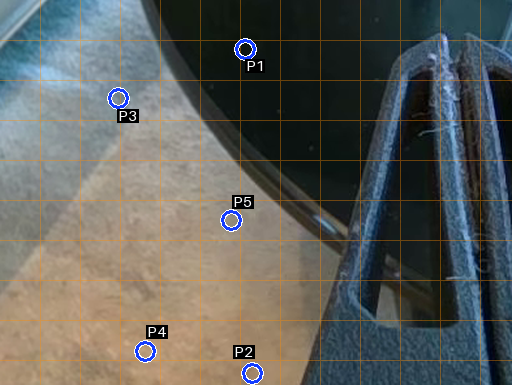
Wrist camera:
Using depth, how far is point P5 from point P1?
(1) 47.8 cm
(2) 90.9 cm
1
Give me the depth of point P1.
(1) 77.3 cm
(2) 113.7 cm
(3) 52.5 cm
3
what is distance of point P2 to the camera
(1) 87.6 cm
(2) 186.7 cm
1
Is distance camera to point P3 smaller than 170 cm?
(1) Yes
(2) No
1
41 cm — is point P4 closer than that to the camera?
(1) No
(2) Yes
1
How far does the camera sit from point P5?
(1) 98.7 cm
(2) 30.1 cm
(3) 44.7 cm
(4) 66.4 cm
1
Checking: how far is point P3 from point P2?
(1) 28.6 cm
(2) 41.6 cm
2
